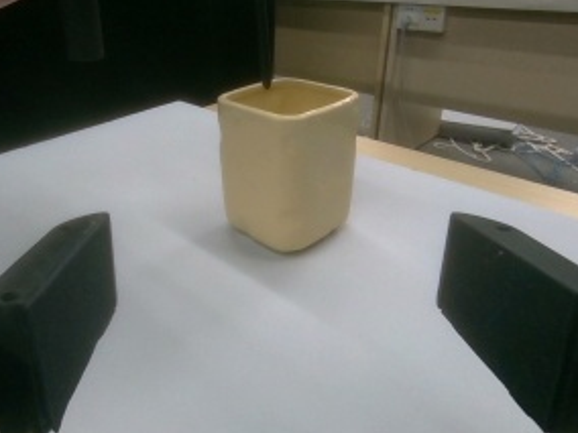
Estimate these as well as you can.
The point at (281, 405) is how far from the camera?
Roughly 230 millimetres from the viewpoint.

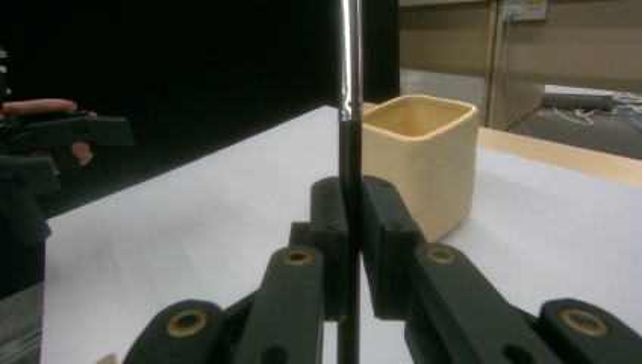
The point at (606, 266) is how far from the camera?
Roughly 248 millimetres from the viewpoint.

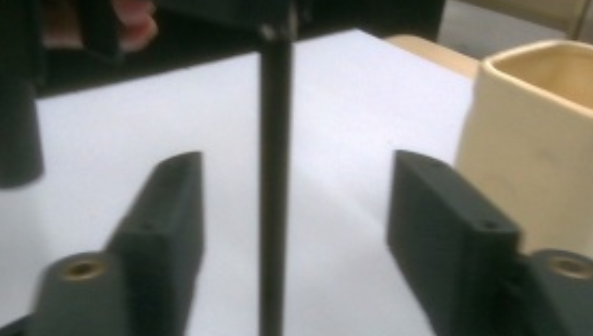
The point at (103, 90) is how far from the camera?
Roughly 452 millimetres from the viewpoint.

